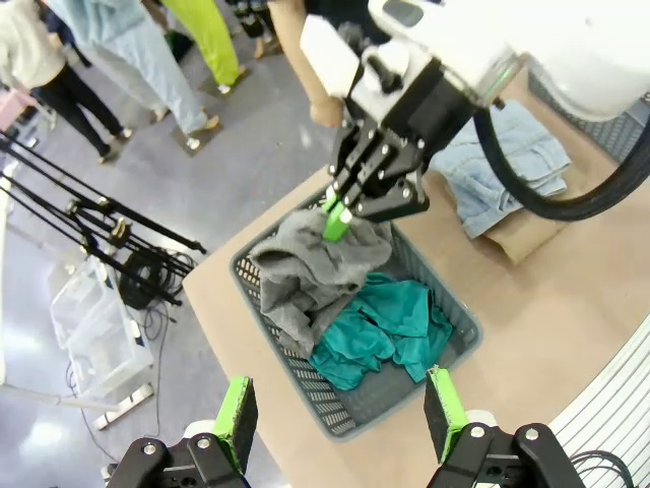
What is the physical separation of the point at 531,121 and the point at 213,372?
155.3 centimetres

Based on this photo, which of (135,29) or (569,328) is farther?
(135,29)

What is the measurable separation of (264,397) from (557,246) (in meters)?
0.532

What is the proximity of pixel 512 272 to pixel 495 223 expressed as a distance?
0.286 feet

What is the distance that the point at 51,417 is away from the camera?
178.1 centimetres

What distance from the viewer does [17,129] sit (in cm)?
339.1

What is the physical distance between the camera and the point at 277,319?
465mm

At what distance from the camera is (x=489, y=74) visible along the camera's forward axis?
0.744ft

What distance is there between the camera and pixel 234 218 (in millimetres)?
1853

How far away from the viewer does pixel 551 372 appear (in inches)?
17.44

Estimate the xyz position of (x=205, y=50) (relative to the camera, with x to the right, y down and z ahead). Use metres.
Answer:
(-0.756, -1.258, 2.042)

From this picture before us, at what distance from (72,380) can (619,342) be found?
8.378ft

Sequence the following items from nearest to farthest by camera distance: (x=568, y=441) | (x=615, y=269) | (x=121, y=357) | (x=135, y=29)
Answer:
(x=568, y=441), (x=615, y=269), (x=135, y=29), (x=121, y=357)

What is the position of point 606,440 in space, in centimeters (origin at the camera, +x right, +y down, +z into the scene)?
(41.8, 28.6, 37.0)

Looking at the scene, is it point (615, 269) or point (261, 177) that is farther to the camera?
point (261, 177)

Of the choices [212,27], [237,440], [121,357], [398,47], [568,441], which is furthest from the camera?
[212,27]

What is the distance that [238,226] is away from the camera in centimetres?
182.5

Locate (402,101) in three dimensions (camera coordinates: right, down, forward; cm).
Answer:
(5.5, -10.3, 24.2)

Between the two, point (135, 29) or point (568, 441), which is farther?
point (135, 29)

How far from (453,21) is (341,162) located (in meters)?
0.154

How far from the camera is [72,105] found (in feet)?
6.841

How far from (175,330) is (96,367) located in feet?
2.014

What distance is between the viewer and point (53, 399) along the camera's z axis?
120.6 cm
